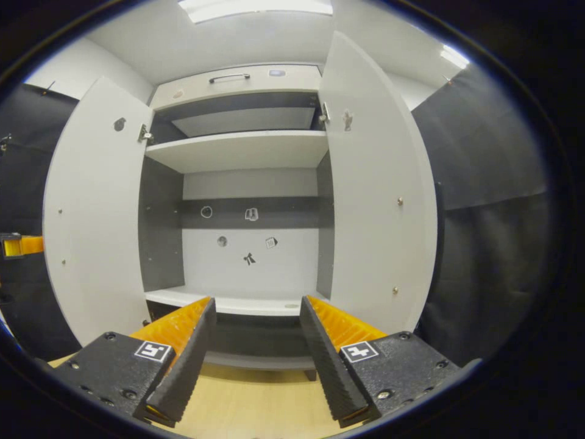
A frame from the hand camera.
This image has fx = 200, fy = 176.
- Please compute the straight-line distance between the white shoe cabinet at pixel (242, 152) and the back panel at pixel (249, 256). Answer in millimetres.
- 278 mm.
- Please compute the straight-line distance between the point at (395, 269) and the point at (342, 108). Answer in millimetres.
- 230 mm.
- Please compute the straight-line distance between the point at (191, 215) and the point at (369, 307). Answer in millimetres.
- 458 mm.
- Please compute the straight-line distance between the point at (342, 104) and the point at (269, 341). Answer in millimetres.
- 540 mm.
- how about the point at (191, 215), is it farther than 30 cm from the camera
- Yes.
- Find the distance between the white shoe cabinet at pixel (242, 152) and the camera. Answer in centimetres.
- 36.7 cm.
